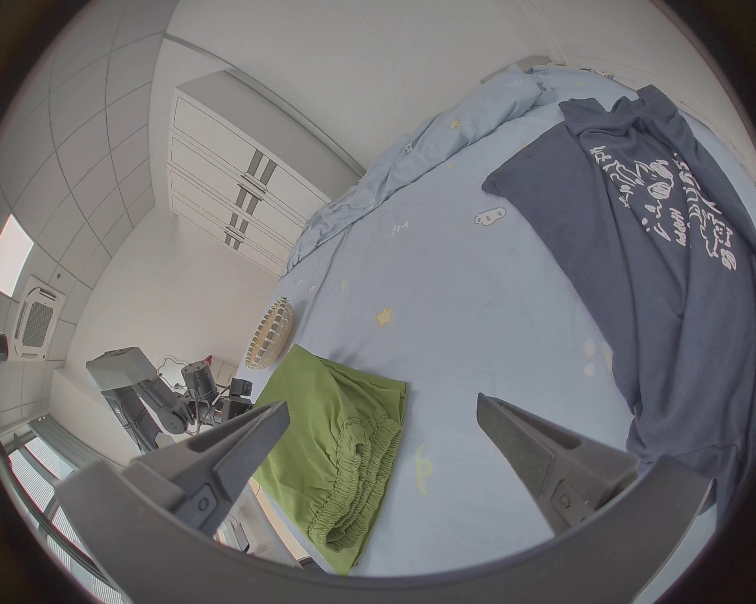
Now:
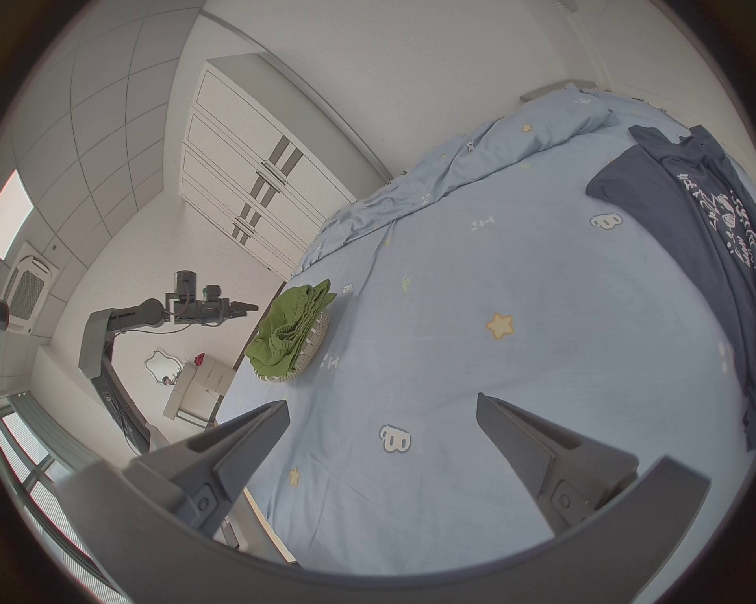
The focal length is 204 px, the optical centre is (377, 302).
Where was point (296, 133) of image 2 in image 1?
[268, 146]
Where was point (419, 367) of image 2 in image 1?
[337, 349]
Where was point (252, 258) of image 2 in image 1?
[246, 262]
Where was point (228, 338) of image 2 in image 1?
[231, 339]
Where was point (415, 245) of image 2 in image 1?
[356, 250]
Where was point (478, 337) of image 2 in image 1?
[370, 326]
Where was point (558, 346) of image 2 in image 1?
[412, 332]
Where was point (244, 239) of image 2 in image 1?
[236, 245]
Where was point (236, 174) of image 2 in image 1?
[220, 188]
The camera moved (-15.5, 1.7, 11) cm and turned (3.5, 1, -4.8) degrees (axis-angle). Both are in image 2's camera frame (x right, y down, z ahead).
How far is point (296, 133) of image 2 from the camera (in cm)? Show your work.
In image 1: (268, 146)
Lens distortion: too large to triangulate
Estimated depth ≈ 98.9 cm
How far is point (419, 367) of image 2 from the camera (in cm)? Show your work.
In image 1: (337, 349)
Lens distortion: small
With the camera's turn undone = (337, 349) rotated by (-3.5, -1, 4.8) degrees = (328, 359)
Shift in x = 328 - 419 = -91 px
Pixels from centre = 328 - 377 = -49 px
Depth = (focal length · move right - pixels from centre · move ahead) / shift = (204 · (-15.5) - (-49) · 11) / (-91) = (-3162 - (-539)) / (-91) = -2623 / (-91) = 28.8 cm
